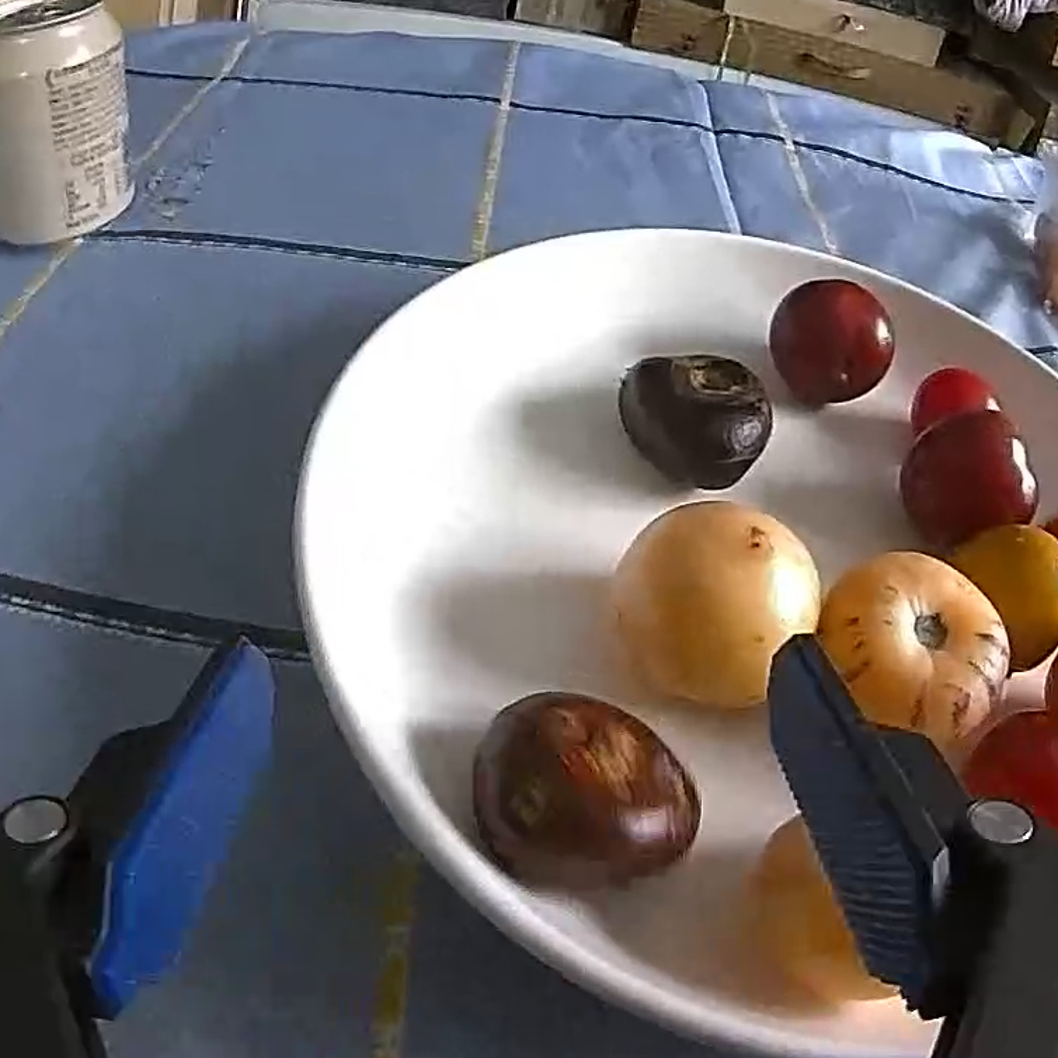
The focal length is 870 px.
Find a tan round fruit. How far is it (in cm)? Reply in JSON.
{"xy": [716, 581], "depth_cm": 16.8}
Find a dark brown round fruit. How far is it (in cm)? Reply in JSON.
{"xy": [576, 790], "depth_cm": 13.7}
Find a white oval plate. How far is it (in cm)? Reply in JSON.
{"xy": [474, 491], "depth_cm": 21.9}
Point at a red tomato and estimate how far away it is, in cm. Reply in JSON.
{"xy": [1027, 758], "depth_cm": 15.0}
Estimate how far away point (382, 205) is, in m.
0.337
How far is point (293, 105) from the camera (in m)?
0.398
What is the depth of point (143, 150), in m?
0.350
